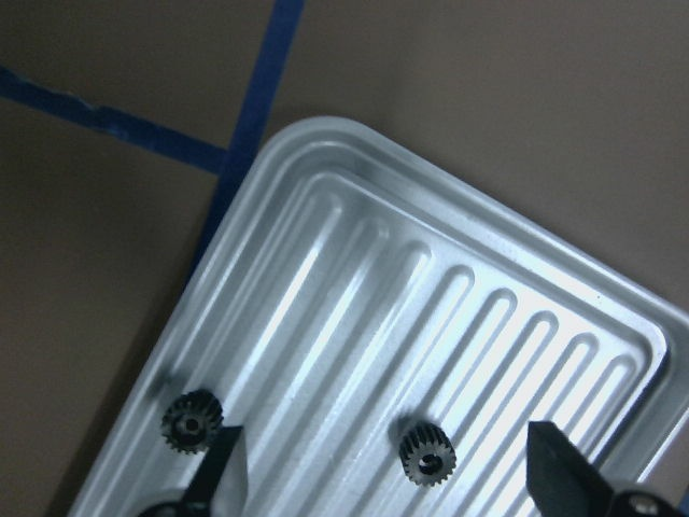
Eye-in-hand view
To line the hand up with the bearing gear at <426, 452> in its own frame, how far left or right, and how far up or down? right 2.0 centimetres and down 2.3 centimetres
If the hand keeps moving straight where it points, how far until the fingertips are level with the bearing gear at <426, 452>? 3.5 centimetres
